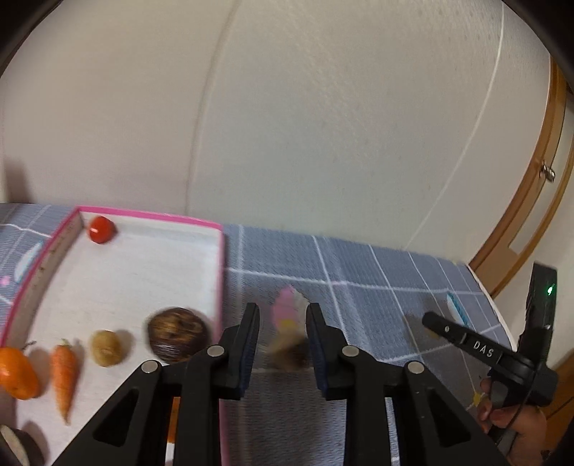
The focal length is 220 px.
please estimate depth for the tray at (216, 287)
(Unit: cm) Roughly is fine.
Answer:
17 cm
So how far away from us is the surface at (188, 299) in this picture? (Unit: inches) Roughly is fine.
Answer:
7 in
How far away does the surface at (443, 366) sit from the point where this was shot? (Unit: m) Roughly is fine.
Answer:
0.19 m
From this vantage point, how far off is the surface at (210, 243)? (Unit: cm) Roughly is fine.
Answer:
22 cm
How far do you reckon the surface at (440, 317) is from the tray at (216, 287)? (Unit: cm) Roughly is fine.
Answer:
22 cm
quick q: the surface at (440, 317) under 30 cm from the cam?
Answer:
yes
